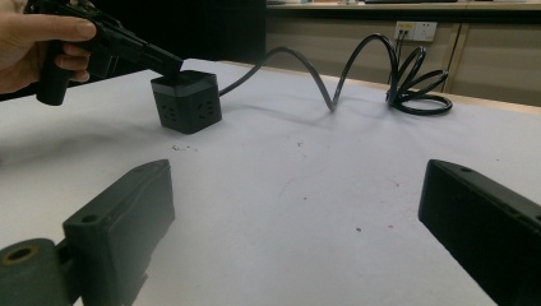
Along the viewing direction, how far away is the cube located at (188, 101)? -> Roughly 29.7 centimetres.
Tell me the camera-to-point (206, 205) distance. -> The depth is 20.8 centimetres.
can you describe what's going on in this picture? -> a hand on the left is holding a black, gun-shaped object with its tip by a dark cube-shaped block on a white table. a dark cord runs from the block and coils up toward the back right. two dark gripper fingers stick into view at the lower left and right.
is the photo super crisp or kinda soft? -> a bit soft and grainy
